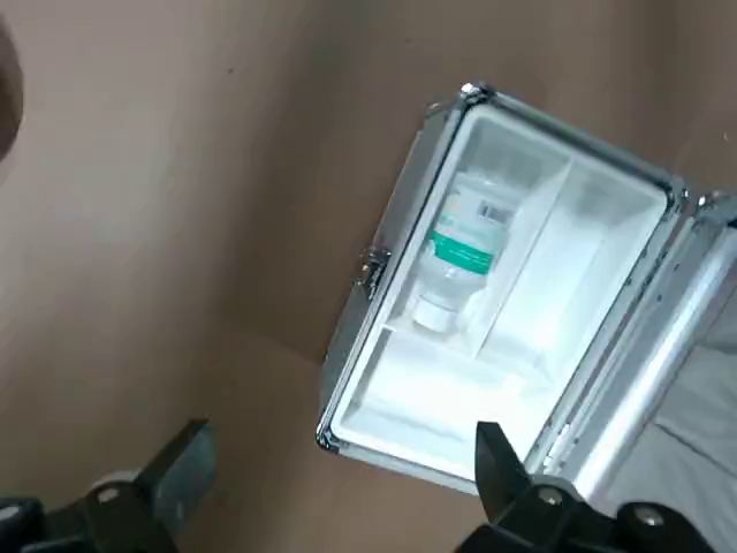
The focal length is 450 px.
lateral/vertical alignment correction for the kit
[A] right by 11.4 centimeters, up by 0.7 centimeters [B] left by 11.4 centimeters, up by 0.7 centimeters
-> [A]
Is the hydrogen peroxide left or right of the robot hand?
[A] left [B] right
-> [B]
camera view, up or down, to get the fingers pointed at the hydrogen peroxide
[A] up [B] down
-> [A]
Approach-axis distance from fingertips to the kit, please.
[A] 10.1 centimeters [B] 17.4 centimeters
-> [B]
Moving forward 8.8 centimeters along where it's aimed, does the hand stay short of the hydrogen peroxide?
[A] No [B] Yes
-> [B]
